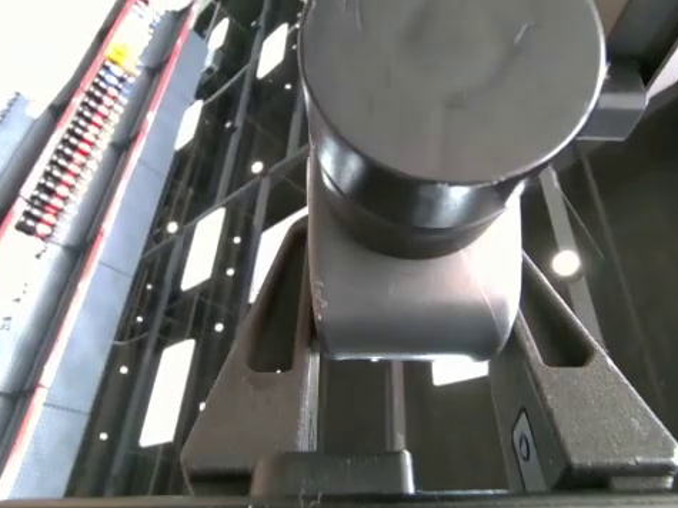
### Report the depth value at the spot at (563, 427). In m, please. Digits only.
0.070

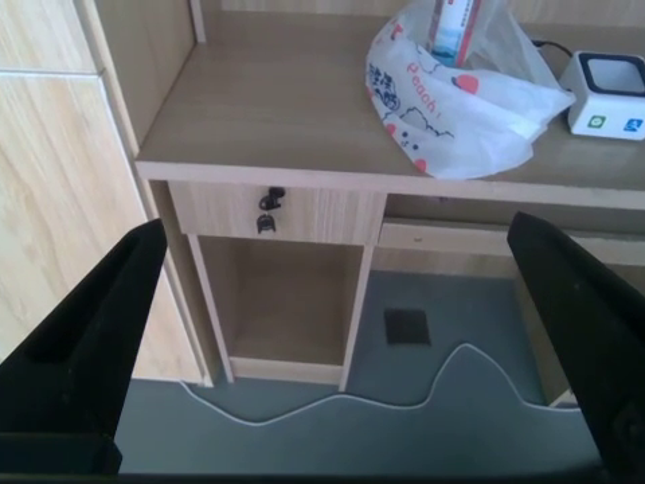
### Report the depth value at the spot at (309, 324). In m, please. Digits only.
0.996

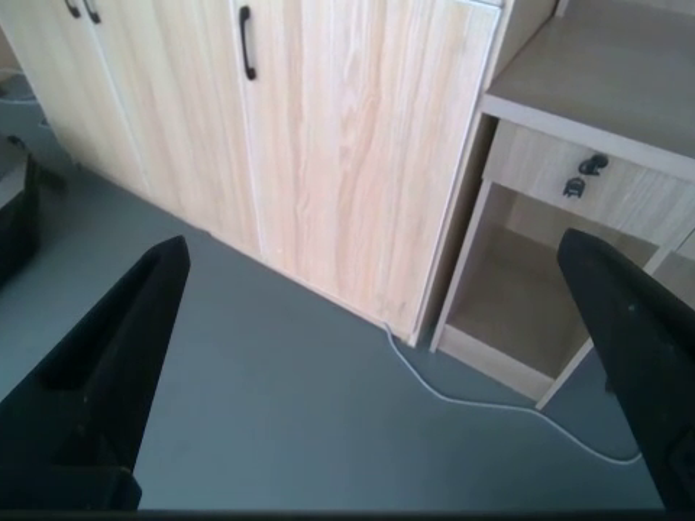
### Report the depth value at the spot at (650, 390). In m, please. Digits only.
0.095

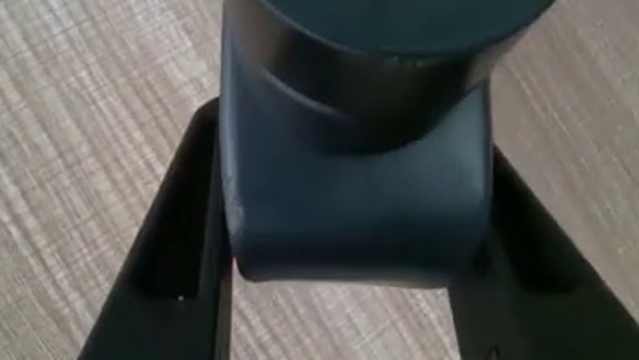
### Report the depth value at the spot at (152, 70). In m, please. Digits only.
0.173

